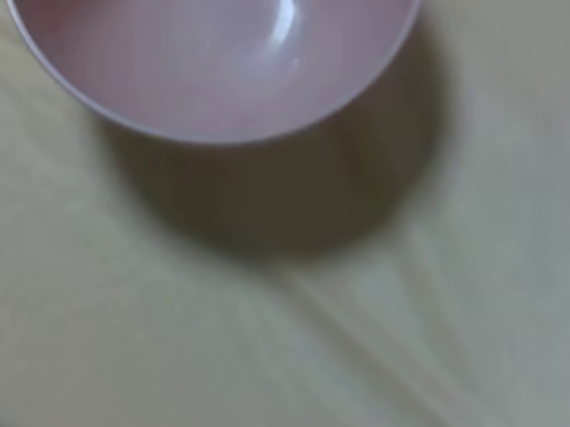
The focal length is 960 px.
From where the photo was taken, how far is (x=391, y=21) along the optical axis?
0.352 meters

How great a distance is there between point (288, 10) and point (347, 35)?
0.035 metres

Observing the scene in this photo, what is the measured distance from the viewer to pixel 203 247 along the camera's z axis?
0.388 m

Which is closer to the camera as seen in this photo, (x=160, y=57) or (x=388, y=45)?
(x=388, y=45)

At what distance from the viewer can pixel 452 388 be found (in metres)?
0.385

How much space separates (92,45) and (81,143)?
0.133 feet

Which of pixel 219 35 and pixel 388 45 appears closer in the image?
pixel 388 45

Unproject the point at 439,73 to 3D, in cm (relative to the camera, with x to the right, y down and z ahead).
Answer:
(6.5, -5.9, 40.8)

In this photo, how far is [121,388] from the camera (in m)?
0.376

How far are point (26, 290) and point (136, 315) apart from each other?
0.147 ft

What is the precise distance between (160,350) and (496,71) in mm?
182

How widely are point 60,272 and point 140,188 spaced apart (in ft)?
0.151

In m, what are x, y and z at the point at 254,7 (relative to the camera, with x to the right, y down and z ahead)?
(-0.013, -0.086, 0.400)

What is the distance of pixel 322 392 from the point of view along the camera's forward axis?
0.381 m

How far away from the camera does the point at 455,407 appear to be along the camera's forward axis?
38.4cm

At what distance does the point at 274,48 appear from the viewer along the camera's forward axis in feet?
1.305

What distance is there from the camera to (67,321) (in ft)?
1.245

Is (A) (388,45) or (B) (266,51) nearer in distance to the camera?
(A) (388,45)

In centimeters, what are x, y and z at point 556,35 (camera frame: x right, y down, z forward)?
(11.5, -7.6, 41.4)

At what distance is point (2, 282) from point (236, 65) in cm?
12.8

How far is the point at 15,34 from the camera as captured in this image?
399 mm
